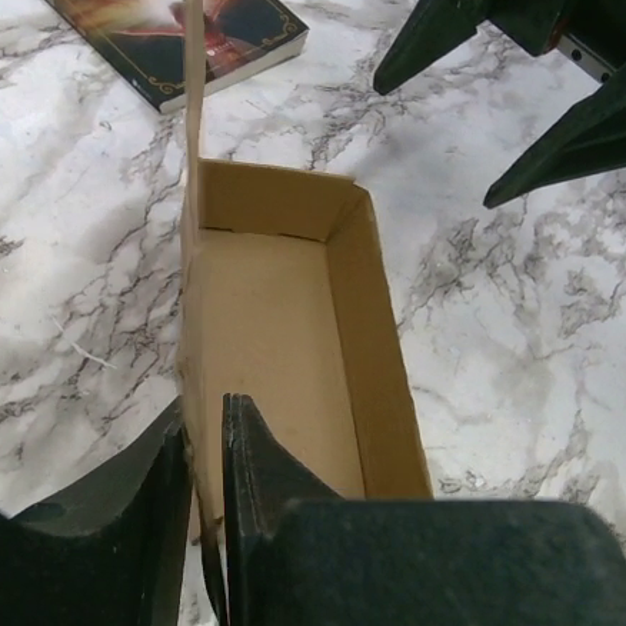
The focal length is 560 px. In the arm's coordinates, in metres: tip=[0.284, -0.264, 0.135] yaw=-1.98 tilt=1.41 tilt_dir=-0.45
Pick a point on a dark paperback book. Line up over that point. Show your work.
Dark paperback book: at (135, 23)
Going straight down, the gripper lands at: (154, 513)
Offset right in the picture ≈ -0.039 m
Offset up in the picture ≈ 0.325 m
Picture right, in the arm's axes = (cos(yaw), sin(yaw)) = (cos(-1.98), sin(-1.98)) = (-0.398, -0.917)
Picture up, in the arm's axes = (-sin(yaw), cos(yaw)) = (0.917, -0.398)
Move = offset right × picture right + offset up × picture up = -0.039 × (-0.398, -0.917) + 0.325 × (0.917, -0.398) = (0.314, -0.094) m
New position = tip + move = (0.284, -0.264) + (0.314, -0.094) = (0.598, -0.358) m
Distance to move = √(0.314² + (-0.094)²) = 0.328 m
Lined up before the move (within 0.02 m)? 0.328 ≥ 0.02, so no
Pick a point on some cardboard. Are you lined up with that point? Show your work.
Cardboard: at (290, 326)
Going straight down, the gripper lands at: (154, 513)
Offset right in the picture ≈ 0.069 m
Offset up in the picture ≈ 0.105 m
Picture right, in the arm's axes = (cos(yaw), sin(yaw)) = (cos(-1.98), sin(-1.98)) = (-0.398, -0.917)
Picture up, in the arm's axes = (-sin(yaw), cos(yaw)) = (0.917, -0.398)
Move = offset right × picture right + offset up × picture up = 0.069 × (-0.398, -0.917) + 0.105 × (0.917, -0.398) = (0.069, -0.105) m
New position = tip + move = (0.284, -0.264) + (0.069, -0.105) = (0.353, -0.369) m
Distance to move = √(0.069² + (-0.105)²) = 0.126 m
Lined up (within 0.02 m)? 0.126 ≥ 0.02, so no
